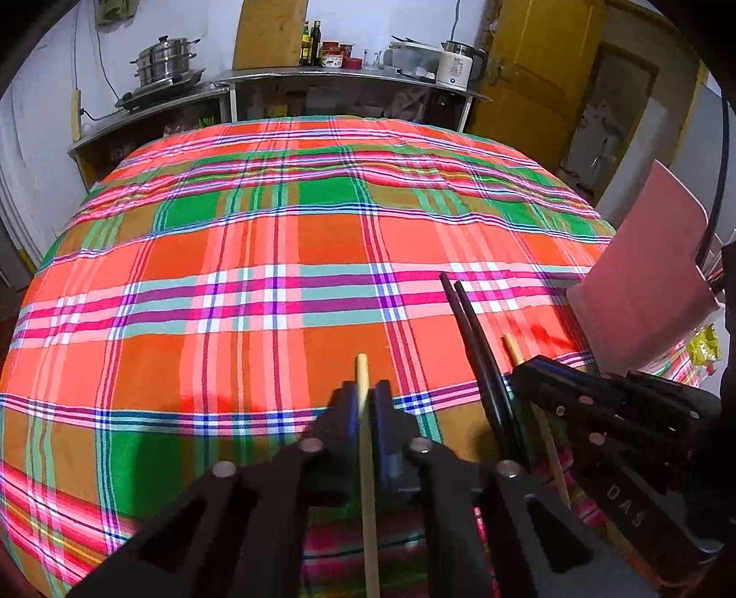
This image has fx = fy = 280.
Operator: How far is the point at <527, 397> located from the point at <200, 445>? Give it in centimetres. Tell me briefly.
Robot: Somewhere around 16.0 cm.
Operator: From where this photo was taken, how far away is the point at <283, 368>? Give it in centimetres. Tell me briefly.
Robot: 12.8 cm or so.
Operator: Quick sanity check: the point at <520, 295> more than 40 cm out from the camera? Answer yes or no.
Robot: No.
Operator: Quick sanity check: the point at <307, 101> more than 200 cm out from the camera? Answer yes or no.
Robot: No.
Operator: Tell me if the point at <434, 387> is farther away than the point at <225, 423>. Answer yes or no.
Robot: Yes.
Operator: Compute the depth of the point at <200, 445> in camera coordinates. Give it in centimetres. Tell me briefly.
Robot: Estimated at 10.0 cm.
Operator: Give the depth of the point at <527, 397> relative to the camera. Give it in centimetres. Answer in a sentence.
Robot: The camera is 12.7 cm from the point at <527, 397>.
